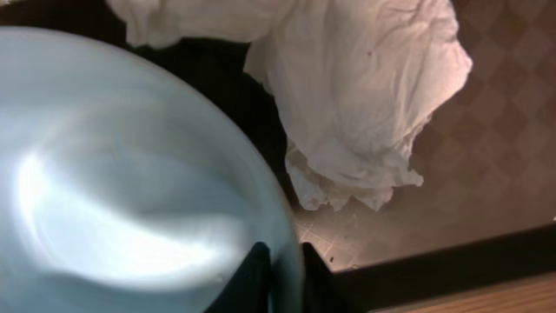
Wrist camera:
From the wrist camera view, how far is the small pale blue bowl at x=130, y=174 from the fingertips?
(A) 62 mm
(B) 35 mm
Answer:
(A) 62 mm
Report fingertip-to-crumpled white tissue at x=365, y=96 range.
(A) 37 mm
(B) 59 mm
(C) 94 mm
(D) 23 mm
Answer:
(B) 59 mm
